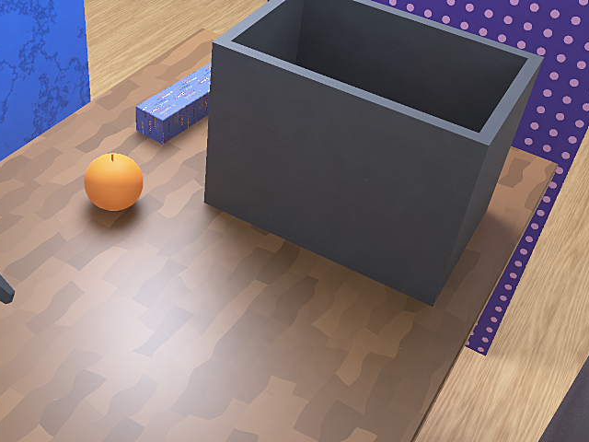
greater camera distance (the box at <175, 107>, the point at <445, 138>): the box at <175, 107>
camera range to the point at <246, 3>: 281 cm
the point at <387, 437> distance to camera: 73 cm
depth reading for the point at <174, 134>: 104 cm
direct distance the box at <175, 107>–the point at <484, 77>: 40 cm
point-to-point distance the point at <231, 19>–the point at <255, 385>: 214 cm
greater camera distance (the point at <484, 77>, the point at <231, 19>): the point at <231, 19>
